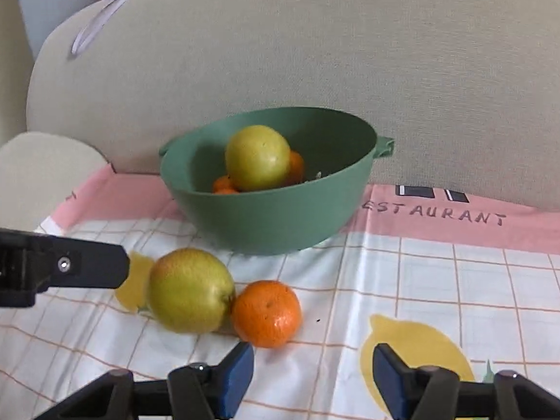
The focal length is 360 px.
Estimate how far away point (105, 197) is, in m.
0.44
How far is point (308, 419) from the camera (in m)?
0.21
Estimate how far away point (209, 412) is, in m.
0.07
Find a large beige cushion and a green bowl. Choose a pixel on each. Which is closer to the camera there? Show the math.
Large beige cushion: at (492, 73), depth ~ 33.3 cm
Green bowl: at (339, 145), depth ~ 36.9 cm
Depths: 33.3 < 36.9
Answer: large beige cushion
